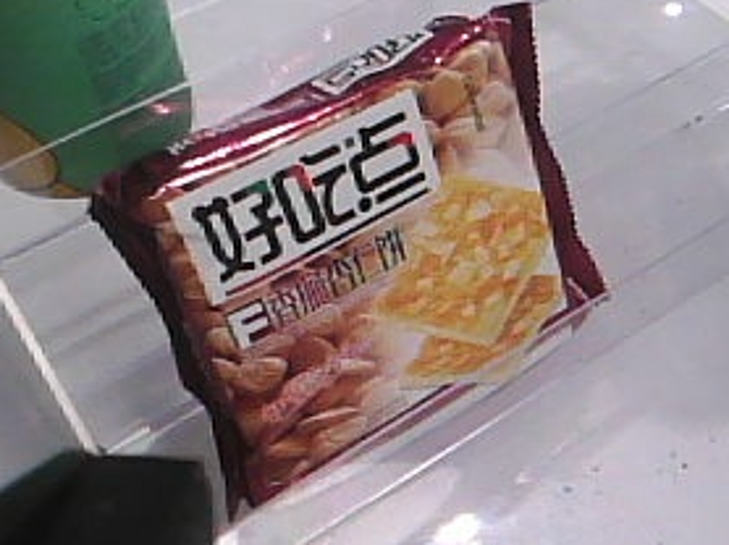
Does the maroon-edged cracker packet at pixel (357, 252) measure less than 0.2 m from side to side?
yes
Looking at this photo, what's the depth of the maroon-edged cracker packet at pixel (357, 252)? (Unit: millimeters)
It's about 383 mm away.
